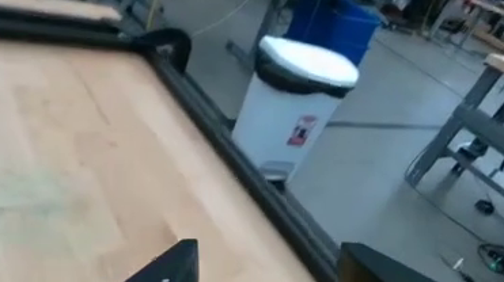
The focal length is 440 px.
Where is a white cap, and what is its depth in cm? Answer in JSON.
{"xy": [310, 61], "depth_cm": 177.5}
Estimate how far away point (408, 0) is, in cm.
554.6
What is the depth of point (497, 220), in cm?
265.6
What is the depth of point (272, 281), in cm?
40.2
